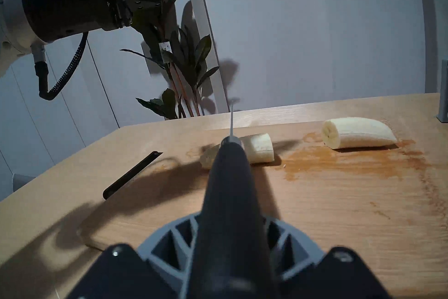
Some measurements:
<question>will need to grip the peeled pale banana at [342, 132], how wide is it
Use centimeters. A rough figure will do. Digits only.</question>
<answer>3</answer>
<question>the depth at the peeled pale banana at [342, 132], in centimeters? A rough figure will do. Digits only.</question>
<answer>22</answer>
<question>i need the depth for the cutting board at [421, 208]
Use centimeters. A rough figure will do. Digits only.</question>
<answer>14</answer>
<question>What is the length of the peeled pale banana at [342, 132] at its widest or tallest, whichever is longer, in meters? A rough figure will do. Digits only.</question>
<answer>0.07</answer>
